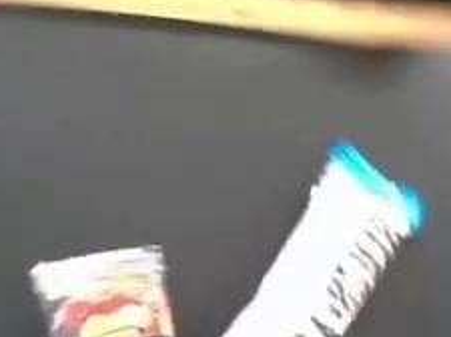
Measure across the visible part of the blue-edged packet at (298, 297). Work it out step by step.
Physical span ~ 2.9 cm
Endpoints: (265, 277), (347, 328)
Span in the image = sqrt((347 - 265)**2 + (328 - 277)**2) = 97 px
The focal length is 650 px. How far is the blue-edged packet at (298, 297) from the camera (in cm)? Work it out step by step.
Depth = focal length * physical span / span in the image = 650 * 2.9 / 97 = 19.4 cm
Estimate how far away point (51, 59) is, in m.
0.210
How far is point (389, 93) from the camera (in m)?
0.221
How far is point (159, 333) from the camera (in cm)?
18.7
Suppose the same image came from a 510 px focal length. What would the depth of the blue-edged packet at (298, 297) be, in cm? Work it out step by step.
Depth = focal length * physical span / span in the image = 510 * 2.9 / 97 = 15.2 cm
